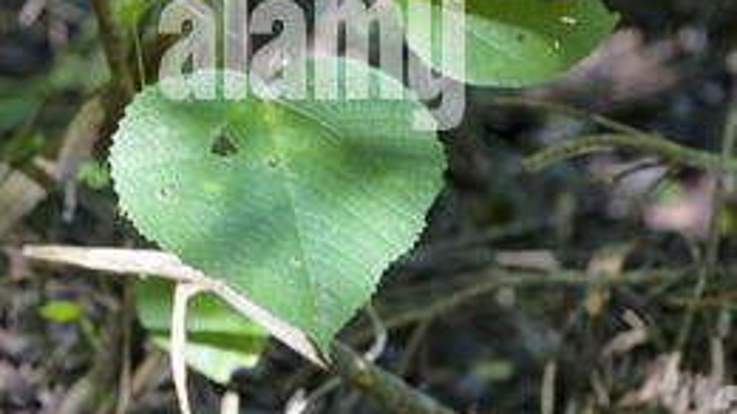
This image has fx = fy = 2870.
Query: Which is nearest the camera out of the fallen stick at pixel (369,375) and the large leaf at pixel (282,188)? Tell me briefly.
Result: Going with the large leaf.
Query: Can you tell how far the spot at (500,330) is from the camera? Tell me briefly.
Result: The camera is 2.06m from the spot at (500,330).
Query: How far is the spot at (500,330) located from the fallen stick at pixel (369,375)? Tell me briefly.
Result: It comes to 0.53m.
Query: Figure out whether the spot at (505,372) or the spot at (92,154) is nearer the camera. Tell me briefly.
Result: The spot at (92,154) sits closer.
